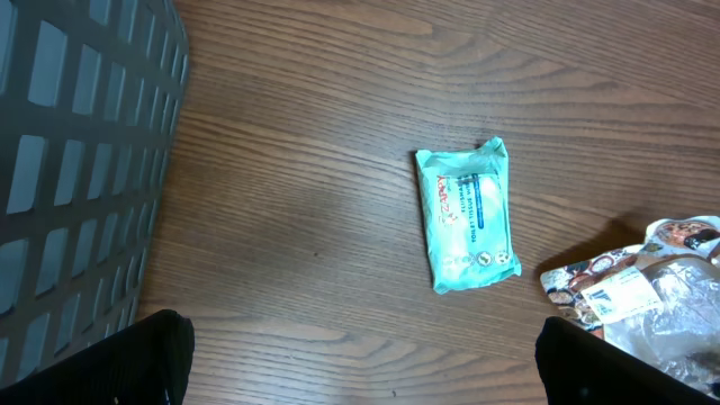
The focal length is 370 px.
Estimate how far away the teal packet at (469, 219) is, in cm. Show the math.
Real size ≈ 12.0 cm
Endpoints: (461, 151), (478, 286)
Apparent size = sqrt((478 - 461)^2 + (286 - 151)^2) = 136 px
Depth = focal length * real size / apparent size = 370 * 12.0 / 136 = 32.6 cm
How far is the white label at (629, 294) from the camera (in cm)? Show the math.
Real size ≈ 5.1 cm
Endpoints: (594, 312), (650, 285)
Apparent size = sqrt((650 - 594)^2 + (312 - 285)^2) = 62 px
Depth = focal length * real size / apparent size = 370 * 5.1 / 62 = 30.4 cm
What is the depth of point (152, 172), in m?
0.261
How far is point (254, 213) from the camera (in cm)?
31.6
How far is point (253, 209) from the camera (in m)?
0.315
